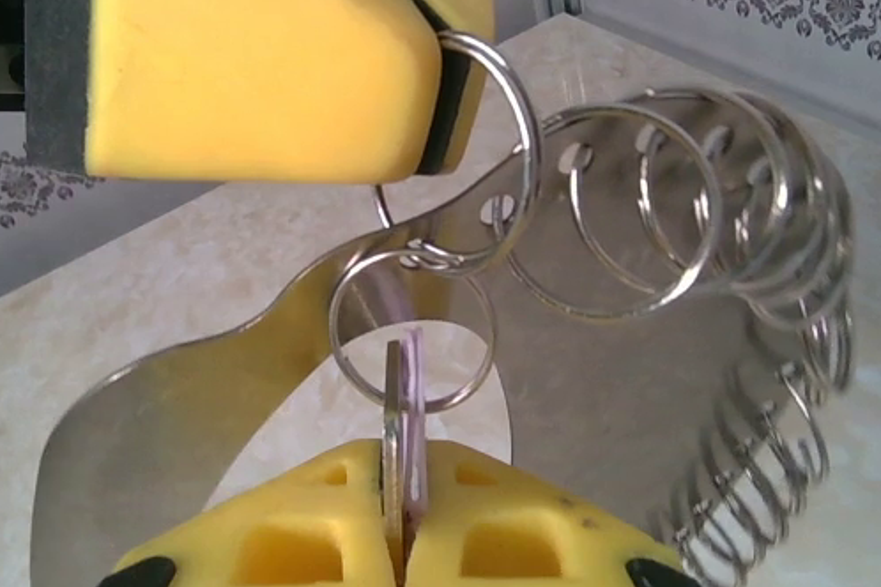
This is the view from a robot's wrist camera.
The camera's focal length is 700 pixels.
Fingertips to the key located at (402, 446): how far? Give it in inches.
Around 0.8 in, I'd say.
